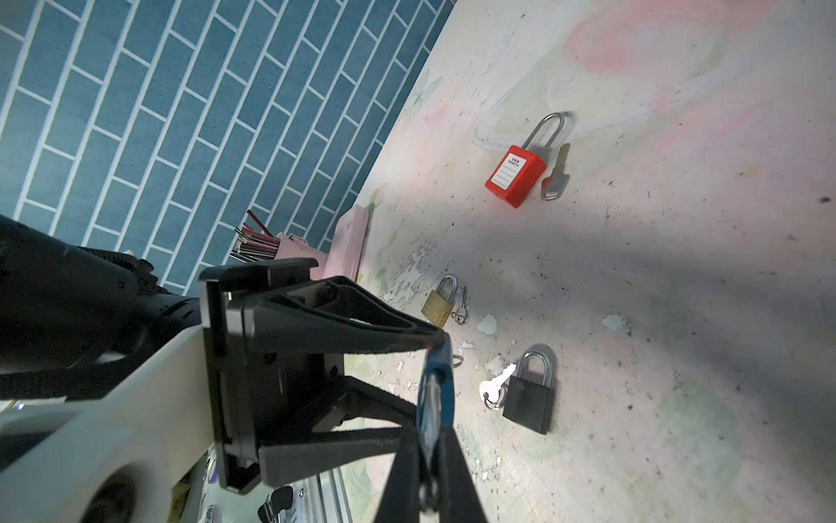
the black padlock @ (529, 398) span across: 3.2 cm
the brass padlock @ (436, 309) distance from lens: 31.0 cm
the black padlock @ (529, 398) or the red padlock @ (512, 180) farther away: The red padlock
